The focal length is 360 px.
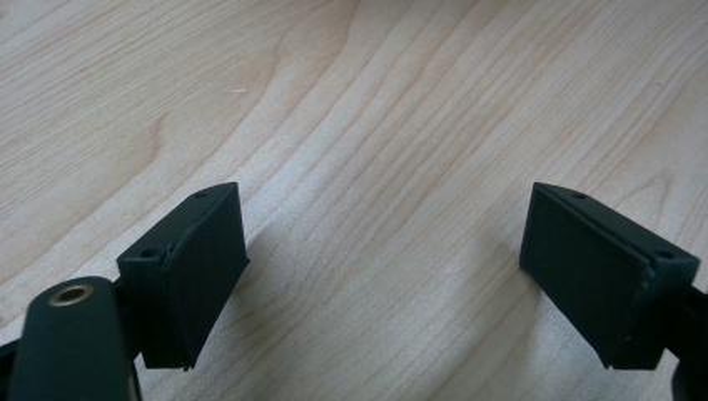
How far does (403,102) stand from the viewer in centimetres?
12.8

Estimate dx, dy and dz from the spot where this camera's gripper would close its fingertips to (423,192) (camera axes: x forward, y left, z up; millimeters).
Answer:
(2, -12, 4)

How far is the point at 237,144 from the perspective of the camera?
0.395 ft

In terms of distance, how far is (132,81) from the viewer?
0.436 feet

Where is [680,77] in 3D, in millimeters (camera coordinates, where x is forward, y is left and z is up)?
(135, -122, 46)

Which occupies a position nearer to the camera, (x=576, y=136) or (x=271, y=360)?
(x=271, y=360)

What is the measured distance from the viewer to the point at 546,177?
0.381ft

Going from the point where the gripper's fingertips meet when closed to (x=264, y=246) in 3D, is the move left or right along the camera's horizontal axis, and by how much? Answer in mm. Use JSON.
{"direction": "left", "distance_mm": 36}

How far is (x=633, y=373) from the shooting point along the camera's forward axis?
3.45 inches

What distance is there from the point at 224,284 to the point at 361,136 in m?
0.066

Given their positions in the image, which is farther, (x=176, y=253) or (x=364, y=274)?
(x=364, y=274)

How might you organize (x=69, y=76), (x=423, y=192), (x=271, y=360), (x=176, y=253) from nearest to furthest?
(x=176, y=253) → (x=271, y=360) → (x=423, y=192) → (x=69, y=76)

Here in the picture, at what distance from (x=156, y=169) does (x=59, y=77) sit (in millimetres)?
61

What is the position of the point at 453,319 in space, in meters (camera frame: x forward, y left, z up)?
(0.097, -0.027, -0.032)

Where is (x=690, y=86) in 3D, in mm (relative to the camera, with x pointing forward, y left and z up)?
(133, -124, 42)

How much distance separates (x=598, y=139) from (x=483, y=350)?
0.083 m

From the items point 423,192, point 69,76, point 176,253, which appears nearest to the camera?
point 176,253

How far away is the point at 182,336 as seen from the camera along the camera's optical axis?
0.063m

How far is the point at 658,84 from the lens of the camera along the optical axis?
13.3 centimetres

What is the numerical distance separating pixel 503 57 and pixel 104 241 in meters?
0.150

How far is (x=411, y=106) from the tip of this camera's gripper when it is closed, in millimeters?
40

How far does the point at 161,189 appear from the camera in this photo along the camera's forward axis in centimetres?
11.3

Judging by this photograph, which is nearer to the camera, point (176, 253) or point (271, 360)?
point (176, 253)

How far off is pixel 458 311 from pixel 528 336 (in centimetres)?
1.9

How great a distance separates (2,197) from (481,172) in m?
0.150

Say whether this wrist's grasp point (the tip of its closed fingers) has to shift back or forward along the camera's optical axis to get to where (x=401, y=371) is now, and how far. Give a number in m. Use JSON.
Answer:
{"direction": "back", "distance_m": 0.020}

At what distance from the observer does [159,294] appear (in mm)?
60
